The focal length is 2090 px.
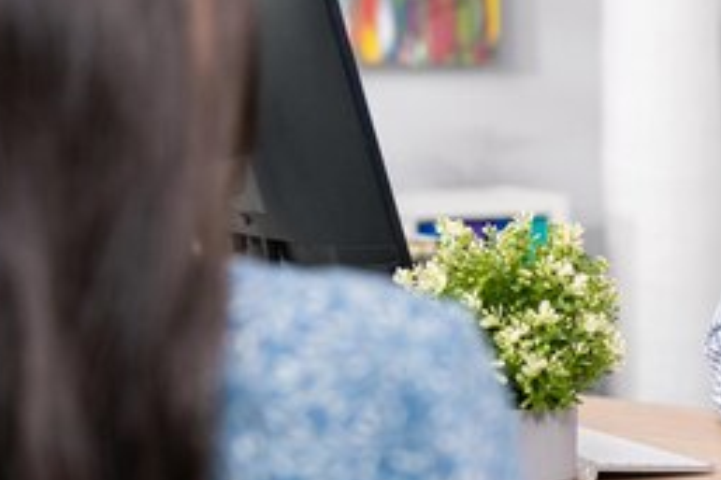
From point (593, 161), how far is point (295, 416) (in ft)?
14.4

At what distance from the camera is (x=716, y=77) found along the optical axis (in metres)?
4.73

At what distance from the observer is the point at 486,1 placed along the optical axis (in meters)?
4.97

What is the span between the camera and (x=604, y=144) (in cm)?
483

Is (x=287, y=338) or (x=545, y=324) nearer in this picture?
(x=287, y=338)

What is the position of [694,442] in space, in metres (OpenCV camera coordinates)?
(0.34, 0.21, 2.12)

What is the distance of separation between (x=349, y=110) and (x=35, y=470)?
1077mm

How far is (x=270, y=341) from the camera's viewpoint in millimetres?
833

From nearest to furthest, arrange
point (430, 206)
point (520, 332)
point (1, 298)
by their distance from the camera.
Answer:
point (1, 298) < point (520, 332) < point (430, 206)

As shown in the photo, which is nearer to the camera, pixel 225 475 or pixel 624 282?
pixel 225 475

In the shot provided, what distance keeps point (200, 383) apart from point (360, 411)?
0.24 feet

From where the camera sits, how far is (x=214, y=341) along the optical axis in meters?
0.80

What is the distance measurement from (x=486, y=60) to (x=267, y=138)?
10.1 ft

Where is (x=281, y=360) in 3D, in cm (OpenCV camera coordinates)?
(-3, 5, 83)

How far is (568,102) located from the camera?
16.8 feet

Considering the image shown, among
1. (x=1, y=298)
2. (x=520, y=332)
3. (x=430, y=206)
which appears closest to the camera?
(x=1, y=298)

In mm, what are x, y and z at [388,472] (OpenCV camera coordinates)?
(11, 92, 836)

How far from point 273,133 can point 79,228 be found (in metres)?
1.17

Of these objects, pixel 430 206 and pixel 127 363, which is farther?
pixel 430 206

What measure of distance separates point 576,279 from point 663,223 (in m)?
3.01

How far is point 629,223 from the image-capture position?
4730 millimetres

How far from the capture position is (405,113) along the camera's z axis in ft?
16.2

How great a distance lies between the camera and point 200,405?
31.0 inches
